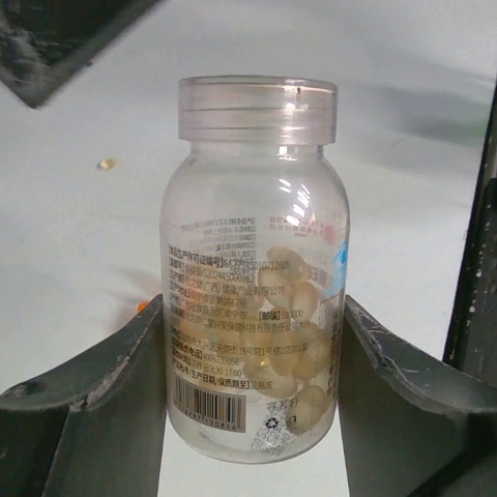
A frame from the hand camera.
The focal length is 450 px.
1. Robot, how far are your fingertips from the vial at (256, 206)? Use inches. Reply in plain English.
approx 2.3 inches
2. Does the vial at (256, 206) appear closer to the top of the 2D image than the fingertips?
yes
